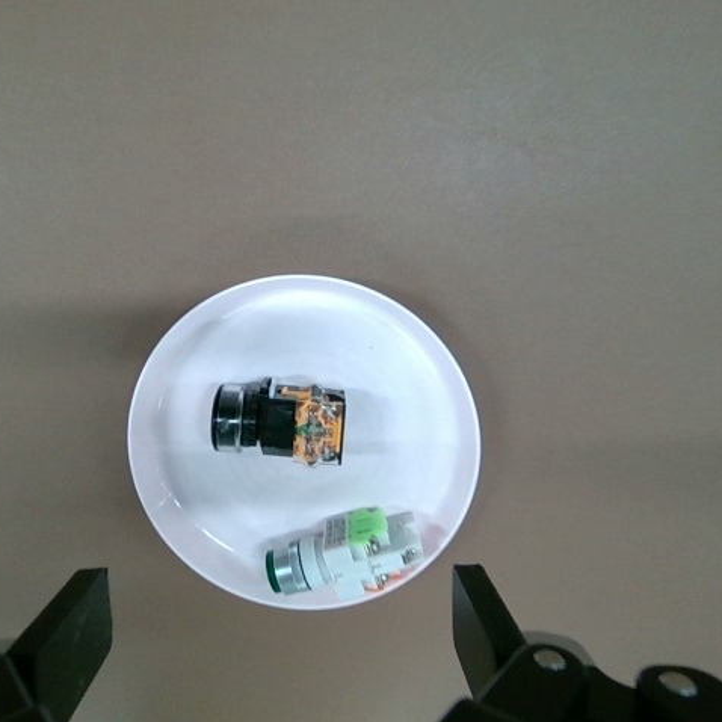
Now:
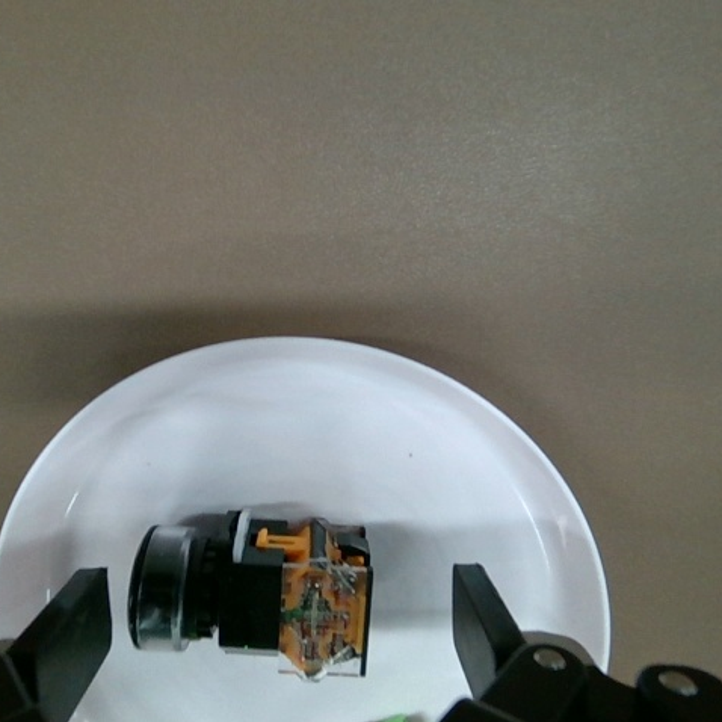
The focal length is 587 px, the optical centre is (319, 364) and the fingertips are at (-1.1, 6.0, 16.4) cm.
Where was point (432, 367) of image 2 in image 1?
[386, 296]
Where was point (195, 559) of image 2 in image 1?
[246, 401]
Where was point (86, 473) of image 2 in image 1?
[182, 356]
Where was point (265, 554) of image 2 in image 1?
[286, 397]
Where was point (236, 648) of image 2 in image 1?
[269, 448]
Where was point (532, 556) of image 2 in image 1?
[442, 412]
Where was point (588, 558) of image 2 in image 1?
[470, 414]
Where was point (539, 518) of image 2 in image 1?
[446, 390]
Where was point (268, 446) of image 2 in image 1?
[288, 340]
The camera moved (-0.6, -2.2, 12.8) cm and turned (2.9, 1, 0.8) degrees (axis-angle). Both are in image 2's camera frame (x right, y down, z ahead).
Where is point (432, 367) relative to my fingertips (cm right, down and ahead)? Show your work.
In image 1: (386, 296)
Lens distortion: small
Corrected for the turn = (386, 296) rotated by (-2.9, -1, -0.8) degrees = (375, 325)
Parallax in x = 375 − 432 = -57 px
Pixels from centre = 375 − 319 = 56 px
Depth = (focal length × move right − pixels from centre × move ahead) ÷ parallax = (587 × (-0.6) − 56 × 12.8) ÷ (-57) = (-352.2 − 716.8) ÷ (-57) = -1069 ÷ (-57) = 18.8 cm
Right of the camera = (x − centre x) × depth ÷ focal length = (432 − 319) × 18.8 ÷ 587 = 3.6 cm
Down from the camera = (y − centre y) × depth ÷ focal length = (367 − 364) × 18.8 ÷ 587 = 0.1 cm
Offset = (right, down, depth) − fingertips = (3.6, 0.1, 18.8) − (-1.1, 6.0, 16.4) = (4.7, -5.9, 2.4) cm
Between the fingers? no
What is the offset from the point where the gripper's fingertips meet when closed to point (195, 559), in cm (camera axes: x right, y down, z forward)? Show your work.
In image 1: (246, 401)
Lens distortion: small
Corrected for the turn = (246, 401) rotated by (-2.9, -1, -0.8) degrees = (236, 432)
Parallax in y = 432 − 559 = -127 px
Pixels from centre = 432 − 364 = 68 px
Depth = (focal length × move down − pixels from centre × move ahead) ÷ parallax = (587 × (-2.2) − 68 × 12.8) ÷ (-127) = (-1291.4 − 870.4) ÷ (-127) = -2161.8 ÷ (-127) = 17.0 cm
Right of the camera = (x − centre x) × depth ÷ focal length = (195 − 319) × 17.0 ÷ 587 = -3.6 cm
Down from the camera = (y − centre y) × depth ÷ focal length = (559 − 364) × 17.0 ÷ 587 = 5.6 cm
Offset = (right, down, depth) − fingertips = (-3.6, 5.6, 17.0) − (-1.1, 6.0, 16.4) = (-2.5, -0.4, 0.6) cm
Between the fingers? maybe
